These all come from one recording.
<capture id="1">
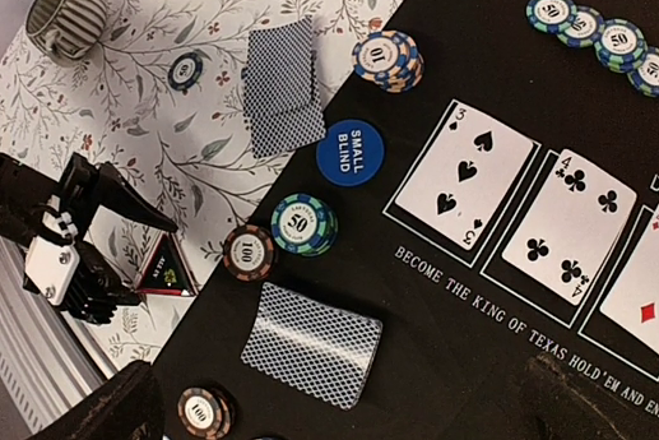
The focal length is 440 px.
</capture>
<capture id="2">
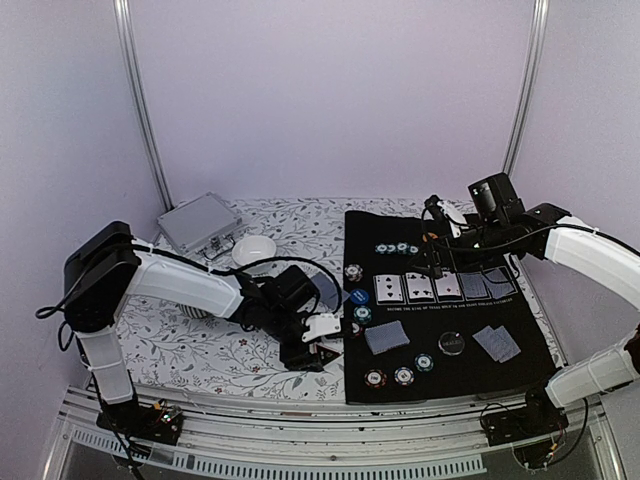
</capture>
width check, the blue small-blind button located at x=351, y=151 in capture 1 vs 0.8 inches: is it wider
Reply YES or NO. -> YES.
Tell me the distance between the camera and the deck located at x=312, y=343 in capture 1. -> Roughly 10.7 inches.
